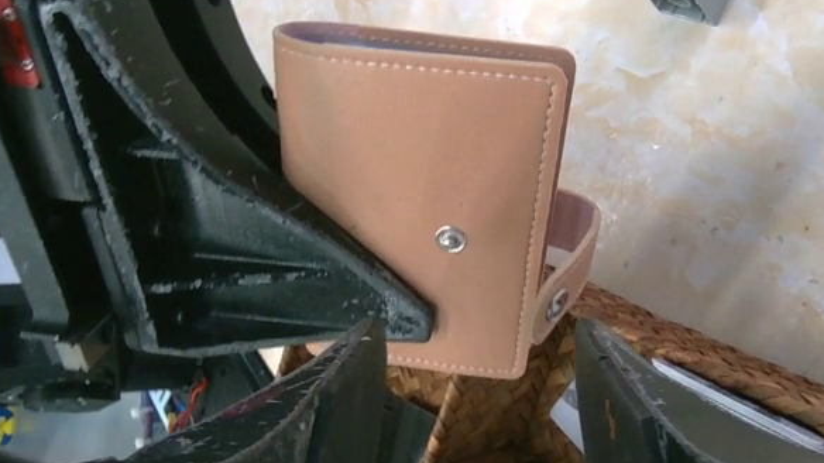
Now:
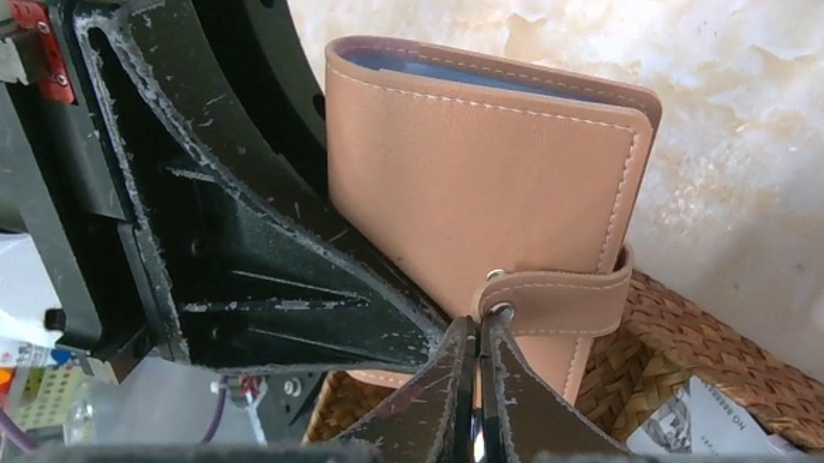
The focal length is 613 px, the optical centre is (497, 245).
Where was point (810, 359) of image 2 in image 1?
[689, 315]
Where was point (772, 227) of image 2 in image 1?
[648, 213]
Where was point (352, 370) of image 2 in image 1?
[312, 342]
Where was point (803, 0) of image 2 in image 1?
[651, 30]
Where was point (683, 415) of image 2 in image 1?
hidden
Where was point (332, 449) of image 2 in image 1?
on the gripper
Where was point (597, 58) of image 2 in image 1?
hidden
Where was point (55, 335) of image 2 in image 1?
out of view
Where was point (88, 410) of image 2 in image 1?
out of view
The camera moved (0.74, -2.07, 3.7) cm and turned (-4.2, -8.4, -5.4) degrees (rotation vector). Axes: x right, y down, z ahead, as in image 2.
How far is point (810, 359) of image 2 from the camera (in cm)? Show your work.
Same point in image 1: (689, 315)
Lens distortion: small
Corrected for the turn = (689, 315) rotated by (4.2, 8.4, 5.4) degrees = (785, 296)
Parallax in y = 296 - 359 = -63 px
Pixels from centre = 296 - 245 = 51 px
Depth = (focal length · move down - pixels from centre · move ahead) / parallax = (613 · (-2.07) - 51 · 3.7) / (-63) = (-1268.91 - 188.7) / (-63) = -1457.61 / (-63) = 23.1 cm
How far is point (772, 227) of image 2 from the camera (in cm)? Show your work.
Same point in image 1: (648, 213)
Lens distortion: small
Corrected for the turn = (648, 213) rotated by (4.2, 8.4, 5.4) degrees = (753, 185)
Parallax in y = 185 - 227 = -42 px
Pixels from centre = 185 - 245 = -60 px
Depth = (focal length · move down - pixels from centre · move ahead) / parallax = (613 · (-2.07) - (-60) · 3.7) / (-42) = (-1268.91 - (-222)) / (-42) = -1046.91 / (-42) = 24.9 cm
